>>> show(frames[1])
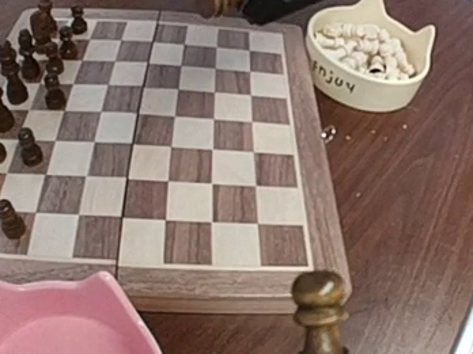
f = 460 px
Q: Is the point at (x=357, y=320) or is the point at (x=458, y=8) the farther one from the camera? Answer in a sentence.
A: Given the point at (x=357, y=320) and the point at (x=458, y=8), the farther one from the lens is the point at (x=458, y=8).
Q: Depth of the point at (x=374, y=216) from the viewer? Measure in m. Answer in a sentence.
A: The z-distance from the camera to the point at (x=374, y=216) is 0.339 m.
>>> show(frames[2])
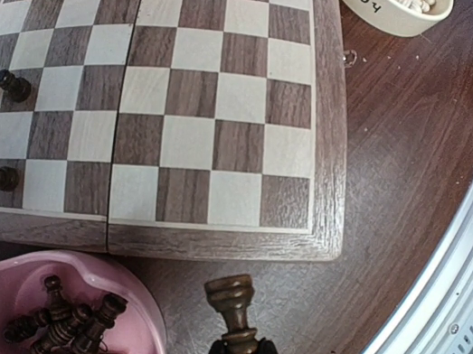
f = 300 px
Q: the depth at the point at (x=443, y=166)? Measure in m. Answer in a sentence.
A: The depth of the point at (x=443, y=166) is 0.227 m.
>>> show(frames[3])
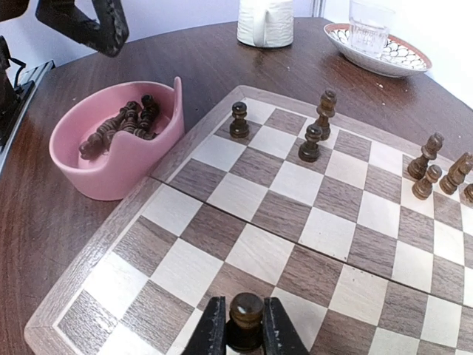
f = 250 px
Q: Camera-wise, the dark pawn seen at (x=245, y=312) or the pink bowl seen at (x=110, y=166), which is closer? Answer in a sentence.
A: When the dark pawn seen at (x=245, y=312) and the pink bowl seen at (x=110, y=166) are compared by distance to the camera, the closer is the dark pawn.
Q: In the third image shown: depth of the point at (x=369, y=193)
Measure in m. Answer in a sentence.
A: In camera coordinates, the point at (x=369, y=193) has a depth of 0.160 m.
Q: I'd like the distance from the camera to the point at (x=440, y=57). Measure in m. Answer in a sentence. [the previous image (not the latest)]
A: The camera sees the point at (x=440, y=57) at a depth of 0.241 m.
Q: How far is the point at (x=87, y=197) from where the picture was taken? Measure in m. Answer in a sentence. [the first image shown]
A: Seen from the camera, the point at (x=87, y=197) lies at a depth of 0.293 m.
